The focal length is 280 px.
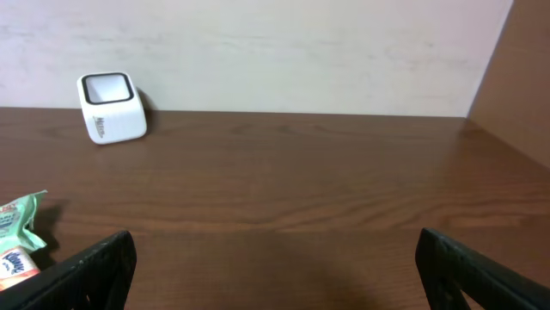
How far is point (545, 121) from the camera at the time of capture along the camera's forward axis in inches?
19.51

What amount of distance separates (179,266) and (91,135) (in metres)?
0.286

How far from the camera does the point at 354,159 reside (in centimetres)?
47.1

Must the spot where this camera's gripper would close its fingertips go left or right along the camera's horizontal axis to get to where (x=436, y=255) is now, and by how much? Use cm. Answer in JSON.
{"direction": "right", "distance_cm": 5.0}

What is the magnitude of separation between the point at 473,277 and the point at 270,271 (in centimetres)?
23.0

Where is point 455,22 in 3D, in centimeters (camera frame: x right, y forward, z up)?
(36.7, 55.5, 26.3)

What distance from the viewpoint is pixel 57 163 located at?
0.408 meters

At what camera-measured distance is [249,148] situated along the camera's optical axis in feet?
1.578

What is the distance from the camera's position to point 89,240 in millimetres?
295

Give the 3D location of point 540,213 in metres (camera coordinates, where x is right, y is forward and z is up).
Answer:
(0.365, 0.377, -0.081)

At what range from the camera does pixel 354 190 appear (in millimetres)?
398

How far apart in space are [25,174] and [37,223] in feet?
0.388

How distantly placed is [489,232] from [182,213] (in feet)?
1.238

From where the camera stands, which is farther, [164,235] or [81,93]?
[81,93]

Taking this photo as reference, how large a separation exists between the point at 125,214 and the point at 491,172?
0.558 m

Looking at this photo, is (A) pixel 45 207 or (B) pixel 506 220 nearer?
(A) pixel 45 207

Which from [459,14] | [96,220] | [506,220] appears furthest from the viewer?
[459,14]

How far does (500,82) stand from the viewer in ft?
1.900

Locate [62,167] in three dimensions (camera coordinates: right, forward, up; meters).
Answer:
(-0.305, 0.401, -0.020)

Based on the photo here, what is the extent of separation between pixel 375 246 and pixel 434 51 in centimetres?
47.4

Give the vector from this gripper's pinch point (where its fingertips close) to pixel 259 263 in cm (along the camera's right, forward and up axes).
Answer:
(-1.4, 19.0, -7.7)

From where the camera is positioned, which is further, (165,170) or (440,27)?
(440,27)

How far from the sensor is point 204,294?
0.253 m

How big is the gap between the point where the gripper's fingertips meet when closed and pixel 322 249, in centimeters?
22.8

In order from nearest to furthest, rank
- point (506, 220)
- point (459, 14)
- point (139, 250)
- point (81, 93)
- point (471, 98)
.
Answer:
point (139, 250), point (506, 220), point (81, 93), point (459, 14), point (471, 98)

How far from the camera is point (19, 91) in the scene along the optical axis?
54.3 centimetres

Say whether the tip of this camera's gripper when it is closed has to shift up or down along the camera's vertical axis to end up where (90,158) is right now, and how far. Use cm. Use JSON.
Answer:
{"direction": "up", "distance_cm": 2.7}
